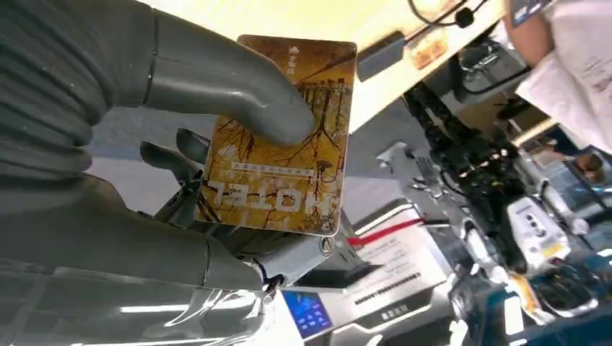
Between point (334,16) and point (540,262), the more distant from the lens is point (540,262).
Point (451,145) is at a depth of 1.92 m.
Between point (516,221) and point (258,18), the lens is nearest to point (258,18).
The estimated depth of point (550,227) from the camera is 1.70 m.
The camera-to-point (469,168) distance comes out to 1.89 m.
